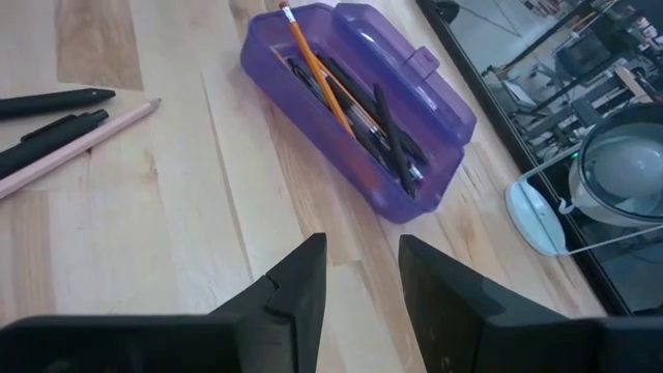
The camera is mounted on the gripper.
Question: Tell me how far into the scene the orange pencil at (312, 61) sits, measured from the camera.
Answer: 29.1 cm

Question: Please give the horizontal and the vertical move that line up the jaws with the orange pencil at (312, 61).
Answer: 2.9 cm to the left, then 5.7 cm up

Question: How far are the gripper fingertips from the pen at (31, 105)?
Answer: 20.0 cm

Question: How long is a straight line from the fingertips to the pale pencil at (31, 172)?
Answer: 17.4 cm

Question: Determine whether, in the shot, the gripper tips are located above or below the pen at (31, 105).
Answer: below

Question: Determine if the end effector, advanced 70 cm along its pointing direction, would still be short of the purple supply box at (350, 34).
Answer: no

